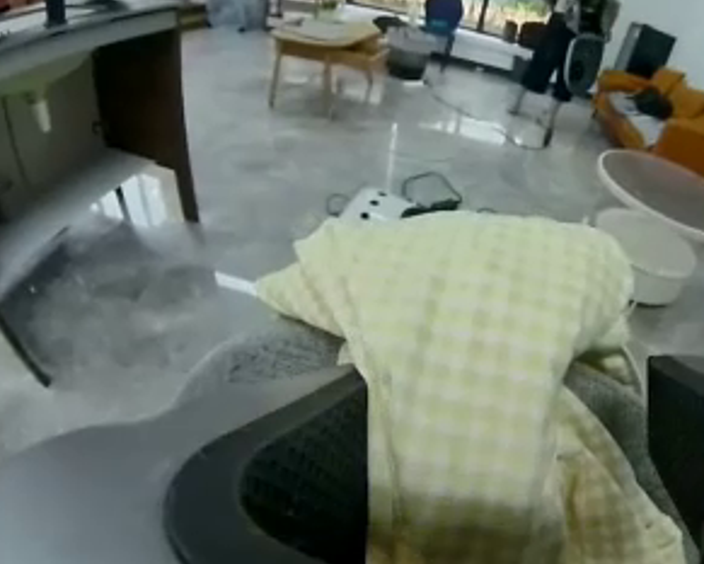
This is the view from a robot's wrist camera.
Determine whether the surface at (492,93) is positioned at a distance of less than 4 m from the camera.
yes
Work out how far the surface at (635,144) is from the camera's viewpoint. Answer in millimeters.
approx. 1665 mm
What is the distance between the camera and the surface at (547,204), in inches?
approx. 62.0 in
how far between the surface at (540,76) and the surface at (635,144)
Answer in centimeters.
approx. 94.1 cm
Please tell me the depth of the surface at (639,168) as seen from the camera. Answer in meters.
approx. 1.039 m
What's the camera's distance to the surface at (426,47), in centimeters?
approx. 263.2 cm
